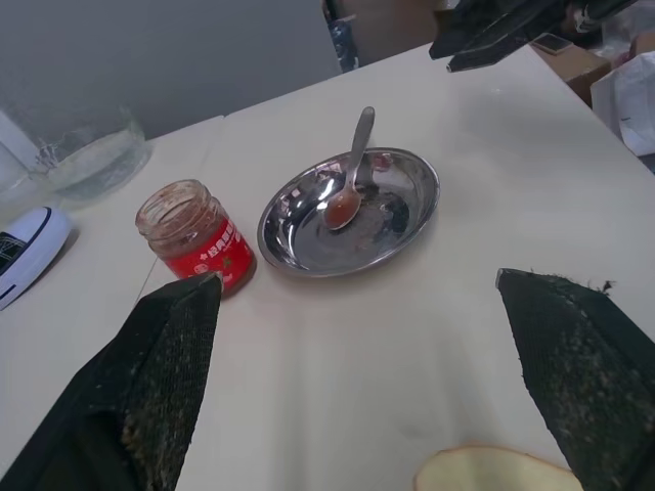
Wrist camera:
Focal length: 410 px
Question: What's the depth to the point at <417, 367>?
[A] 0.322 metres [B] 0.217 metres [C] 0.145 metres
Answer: B

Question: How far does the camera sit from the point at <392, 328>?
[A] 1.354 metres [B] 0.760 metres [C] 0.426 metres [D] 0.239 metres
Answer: D

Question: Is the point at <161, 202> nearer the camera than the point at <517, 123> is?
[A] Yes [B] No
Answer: A

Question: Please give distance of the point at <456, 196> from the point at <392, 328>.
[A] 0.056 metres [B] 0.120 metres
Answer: B

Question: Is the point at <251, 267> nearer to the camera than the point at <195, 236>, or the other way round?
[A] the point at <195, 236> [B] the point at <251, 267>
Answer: A

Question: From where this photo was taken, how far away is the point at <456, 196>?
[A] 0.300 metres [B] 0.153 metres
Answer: A

